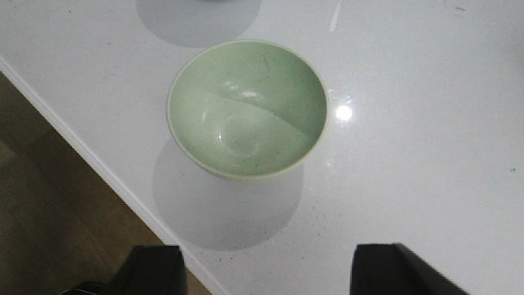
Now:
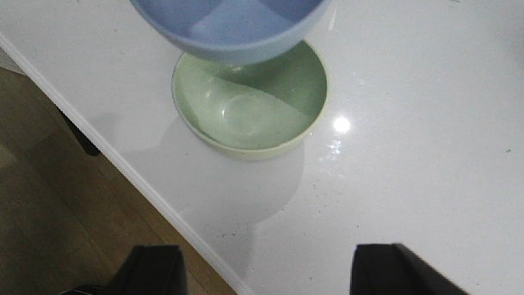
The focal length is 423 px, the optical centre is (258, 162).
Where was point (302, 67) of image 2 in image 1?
[301, 86]
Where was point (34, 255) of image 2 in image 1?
[35, 253]
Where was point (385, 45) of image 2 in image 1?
[388, 56]
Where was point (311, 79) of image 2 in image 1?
[310, 99]
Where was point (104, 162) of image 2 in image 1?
hidden
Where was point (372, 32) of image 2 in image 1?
[374, 42]
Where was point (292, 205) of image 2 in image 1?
[290, 228]
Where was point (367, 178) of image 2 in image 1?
[368, 199]
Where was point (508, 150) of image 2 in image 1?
[513, 169]
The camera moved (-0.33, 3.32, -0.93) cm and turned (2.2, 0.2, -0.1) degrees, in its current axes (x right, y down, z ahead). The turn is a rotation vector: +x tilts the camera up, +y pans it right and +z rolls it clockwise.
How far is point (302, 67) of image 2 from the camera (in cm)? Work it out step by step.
Same point in image 1: (301, 86)
Lens distortion: small
With the camera's turn undone = (301, 86) rotated by (-2.2, -0.2, 0.1) degrees = (299, 103)
Parallax in y = 103 - 67 = 36 px
Pixels from centre = 103 - 162 = -59 px
Depth = (focal length * move down - pixels from centre * move ahead) / parallax = (423 * 3.32 - (-59) * (-0.93)) / 36 = (1404.36 - 54.87) / 36 = 1349.49 / 36 = 37.5 cm
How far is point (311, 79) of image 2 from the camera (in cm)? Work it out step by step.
Same point in image 1: (310, 99)
Lens distortion: small
With the camera's turn undone = (310, 99) rotated by (-2.2, -0.2, 0.1) degrees = (308, 116)
Parallax in y = 116 - 79 = 37 px
Pixels from centre = 116 - 162 = -46 px
Depth = (focal length * move down - pixels from centre * move ahead) / parallax = (423 * 3.32 - (-46) * (-0.93)) / 37 = (1404.36 - 42.78) / 37 = 1361.58 / 37 = 36.8 cm
